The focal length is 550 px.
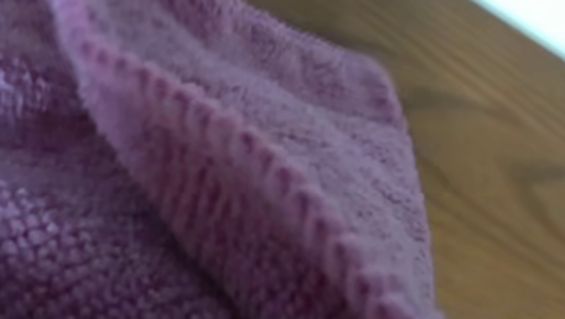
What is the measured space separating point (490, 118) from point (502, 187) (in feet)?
0.16

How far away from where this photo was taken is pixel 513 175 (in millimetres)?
366

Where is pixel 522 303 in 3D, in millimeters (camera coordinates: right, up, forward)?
(166, -100, 356)

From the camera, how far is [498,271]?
35.4 centimetres

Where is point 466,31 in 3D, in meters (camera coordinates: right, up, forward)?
(0.129, 0.090, 0.369)

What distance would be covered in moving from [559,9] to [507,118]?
9.3cm

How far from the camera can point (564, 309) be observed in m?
0.37

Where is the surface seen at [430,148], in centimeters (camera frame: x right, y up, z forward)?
(9.7, 0.7, 34.9)

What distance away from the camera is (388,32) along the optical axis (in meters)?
0.35

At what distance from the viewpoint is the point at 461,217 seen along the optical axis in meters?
0.35

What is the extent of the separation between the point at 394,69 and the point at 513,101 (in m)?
0.10

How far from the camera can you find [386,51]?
34.8 centimetres

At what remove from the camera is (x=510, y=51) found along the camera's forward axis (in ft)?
1.24

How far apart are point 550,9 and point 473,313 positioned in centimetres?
22.8

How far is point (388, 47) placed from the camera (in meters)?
0.35

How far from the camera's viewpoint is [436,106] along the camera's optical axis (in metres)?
0.35
